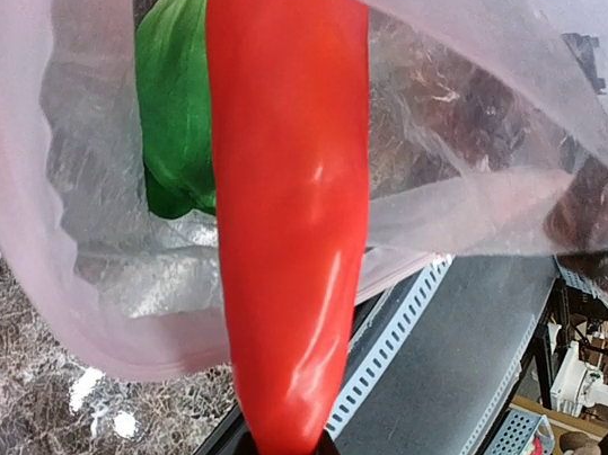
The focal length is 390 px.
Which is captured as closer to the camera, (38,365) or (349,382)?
(38,365)

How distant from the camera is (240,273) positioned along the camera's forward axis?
0.076 m

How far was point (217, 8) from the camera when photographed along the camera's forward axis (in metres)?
0.076

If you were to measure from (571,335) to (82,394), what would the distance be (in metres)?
1.005

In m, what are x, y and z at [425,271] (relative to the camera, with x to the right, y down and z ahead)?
(0.126, 0.045, 0.385)

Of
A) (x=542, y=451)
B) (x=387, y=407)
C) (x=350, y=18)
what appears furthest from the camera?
(x=542, y=451)

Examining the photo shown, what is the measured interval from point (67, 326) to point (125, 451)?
103 mm

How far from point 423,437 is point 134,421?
379mm

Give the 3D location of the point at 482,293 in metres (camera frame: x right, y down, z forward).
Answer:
(0.237, 0.085, 0.471)

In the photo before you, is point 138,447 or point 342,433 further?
point 342,433

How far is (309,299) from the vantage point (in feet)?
0.243

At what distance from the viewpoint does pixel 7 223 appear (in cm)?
16.5

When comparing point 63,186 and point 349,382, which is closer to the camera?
point 63,186

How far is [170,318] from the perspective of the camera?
22.7 cm

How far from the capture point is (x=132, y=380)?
219mm

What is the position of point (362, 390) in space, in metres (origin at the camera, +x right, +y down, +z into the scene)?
(0.059, 0.157, 0.350)

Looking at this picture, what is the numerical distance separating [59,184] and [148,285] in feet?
0.263

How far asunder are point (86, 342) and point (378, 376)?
0.272 m

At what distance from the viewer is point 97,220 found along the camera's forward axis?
7.58 inches

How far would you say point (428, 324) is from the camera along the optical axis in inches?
15.77

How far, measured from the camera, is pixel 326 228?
74 millimetres

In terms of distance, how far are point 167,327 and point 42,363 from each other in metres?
0.084

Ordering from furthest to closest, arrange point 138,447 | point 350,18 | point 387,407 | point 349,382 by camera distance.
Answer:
1. point 387,407
2. point 349,382
3. point 138,447
4. point 350,18
